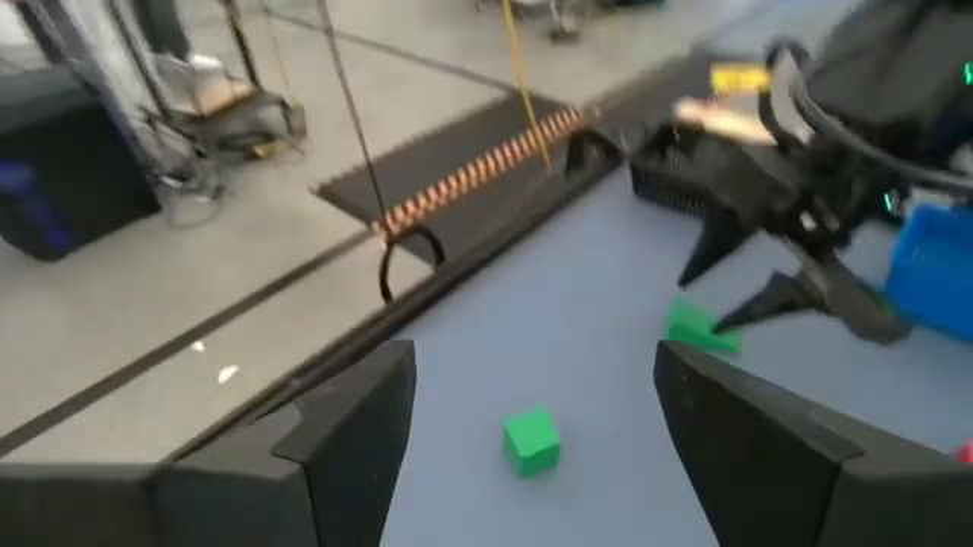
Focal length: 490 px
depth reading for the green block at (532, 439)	31.7 cm
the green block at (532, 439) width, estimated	3.5 cm
